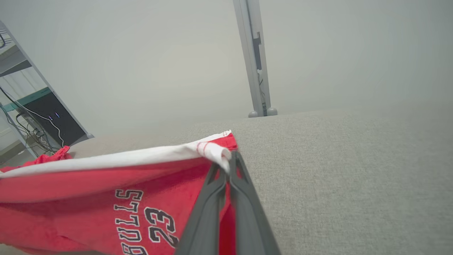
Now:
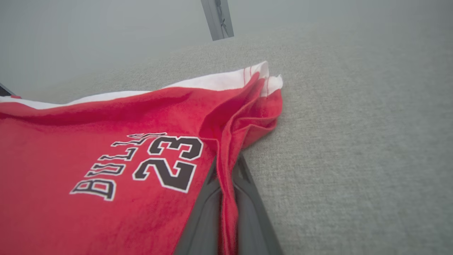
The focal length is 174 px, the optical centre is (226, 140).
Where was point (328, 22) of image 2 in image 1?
[350, 118]
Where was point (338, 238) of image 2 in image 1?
out of view
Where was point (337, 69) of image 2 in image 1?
[355, 161]
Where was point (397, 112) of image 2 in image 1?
[391, 196]
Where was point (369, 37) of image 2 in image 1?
[378, 136]
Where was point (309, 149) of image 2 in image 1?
[339, 213]
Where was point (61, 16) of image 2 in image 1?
[142, 80]
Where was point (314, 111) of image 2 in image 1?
[341, 189]
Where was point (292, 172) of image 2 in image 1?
[330, 225]
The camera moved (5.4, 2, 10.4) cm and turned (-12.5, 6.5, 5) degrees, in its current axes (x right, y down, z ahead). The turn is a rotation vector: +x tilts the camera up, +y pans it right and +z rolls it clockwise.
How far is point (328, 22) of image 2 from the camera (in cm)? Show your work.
In image 1: (350, 118)
Lens distortion: small
With the camera's turn undone = (350, 118) rotated by (12.5, -6.5, -5) degrees = (324, 71)
Shift in y = 71 - 22 = 49 px
Pixels from centre = 71 - 140 = -69 px
Depth = (focal length · move down - pixels from centre · move ahead) / shift = (174 · 2 - (-69) · 10.4) / 49 = (348 - (-717.6)) / 49 = 1065.6 / 49 = 21.7 cm
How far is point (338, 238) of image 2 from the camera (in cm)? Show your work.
In image 1: out of view, so can't triangulate
Estimated depth ≈ 7.1 cm
